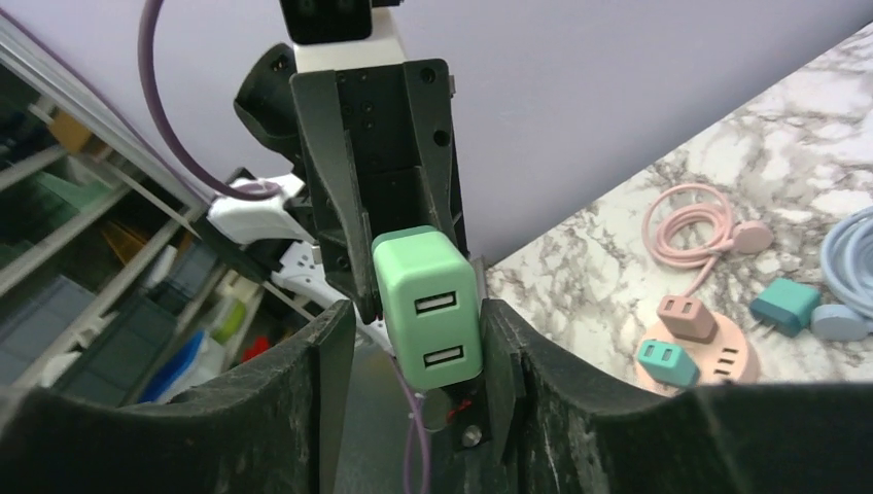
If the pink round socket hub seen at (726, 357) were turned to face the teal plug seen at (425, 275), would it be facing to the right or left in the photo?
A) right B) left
B

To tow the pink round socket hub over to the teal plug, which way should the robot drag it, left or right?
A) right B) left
B

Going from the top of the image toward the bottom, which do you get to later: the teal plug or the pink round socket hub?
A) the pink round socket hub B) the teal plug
A

